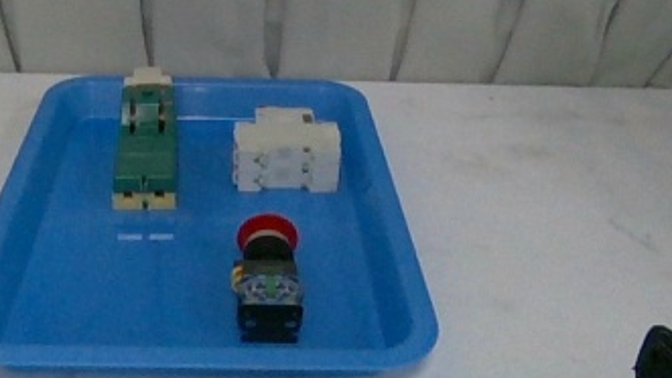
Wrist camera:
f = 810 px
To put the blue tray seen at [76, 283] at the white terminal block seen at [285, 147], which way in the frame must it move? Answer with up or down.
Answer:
up
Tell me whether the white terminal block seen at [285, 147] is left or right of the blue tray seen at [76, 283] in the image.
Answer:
right
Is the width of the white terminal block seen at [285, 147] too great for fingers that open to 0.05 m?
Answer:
yes
